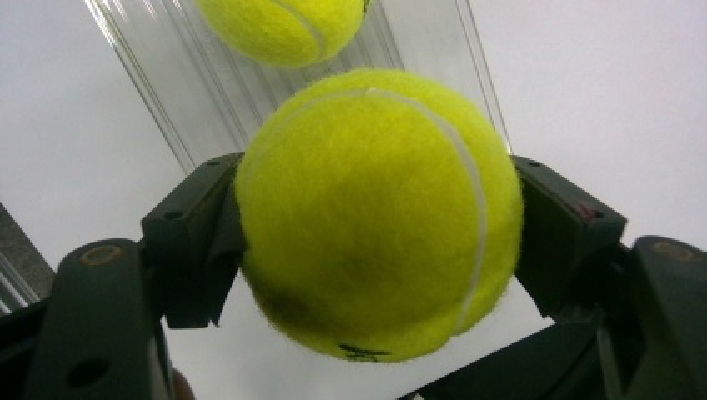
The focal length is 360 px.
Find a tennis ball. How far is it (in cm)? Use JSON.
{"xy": [287, 32], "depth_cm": 11.9}
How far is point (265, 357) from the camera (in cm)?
21.2
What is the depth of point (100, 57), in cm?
16.1
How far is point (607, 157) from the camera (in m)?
0.21
